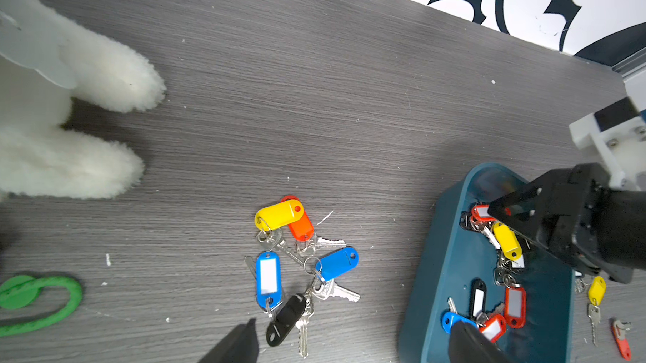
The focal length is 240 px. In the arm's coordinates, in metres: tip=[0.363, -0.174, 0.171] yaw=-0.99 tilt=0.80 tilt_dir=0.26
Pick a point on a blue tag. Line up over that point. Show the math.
Blue tag: at (334, 265)
Where the gripper would land: (301, 304)
Error right in the picture ≈ 0.034 m
Error up in the picture ≈ 0.034 m
Picture right, in the arm's axes = (cos(yaw), sin(yaw)) = (cos(-0.99), sin(-0.99)) = (0.549, -0.836)
Picture up, in the arm's axes = (-sin(yaw), cos(yaw)) = (0.836, 0.549)
Move = error right × picture right + error up × picture up = 0.034 × (0.549, -0.836) + 0.034 × (0.836, 0.549) = (0.047, -0.010) m
New position = tip + move = (0.363, -0.174) + (0.047, -0.010) = (0.410, -0.184) m
Distance to move = √(0.047² + (-0.010)²) = 0.048 m
Lined up before moving (within 0.02 m)? 0.048 ≥ 0.02, so no
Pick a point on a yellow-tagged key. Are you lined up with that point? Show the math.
Yellow-tagged key: at (277, 215)
Where the gripper would land: (301, 304)
Error right in the picture ≈ -0.027 m
Error up in the picture ≈ 0.077 m
Picture right, in the arm's axes = (cos(yaw), sin(yaw)) = (cos(-0.99), sin(-0.99)) = (0.549, -0.836)
Picture up, in the arm's axes = (-sin(yaw), cos(yaw)) = (0.836, 0.549)
Move = error right × picture right + error up × picture up = -0.027 × (0.549, -0.836) + 0.077 × (0.836, 0.549) = (0.050, 0.065) m
New position = tip + move = (0.363, -0.174) + (0.050, 0.065) = (0.413, -0.109) m
Distance to move = √(0.050² + 0.065²) = 0.082 m
Lined up (within 0.02 m)? 0.082 ≥ 0.02, so no
